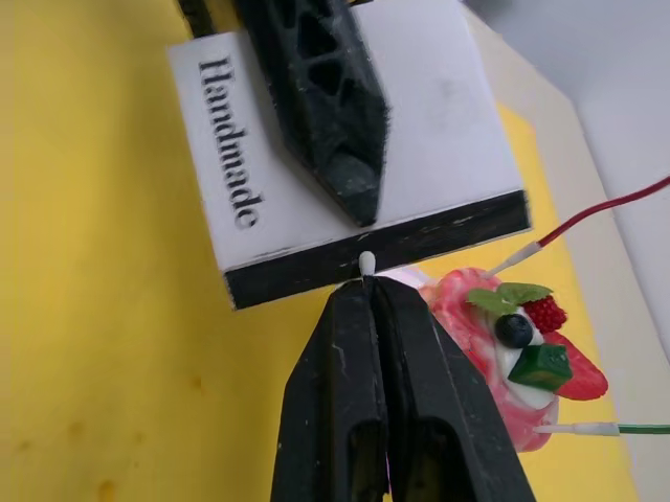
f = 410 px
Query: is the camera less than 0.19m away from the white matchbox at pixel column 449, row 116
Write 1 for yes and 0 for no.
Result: 1
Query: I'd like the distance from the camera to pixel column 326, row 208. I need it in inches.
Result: 4.2in
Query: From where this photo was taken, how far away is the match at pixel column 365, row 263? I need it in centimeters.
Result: 10.7cm
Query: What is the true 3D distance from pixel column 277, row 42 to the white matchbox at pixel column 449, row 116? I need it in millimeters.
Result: 49mm
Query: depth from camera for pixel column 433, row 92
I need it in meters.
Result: 0.111m
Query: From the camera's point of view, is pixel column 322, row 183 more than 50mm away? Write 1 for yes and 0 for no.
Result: 1
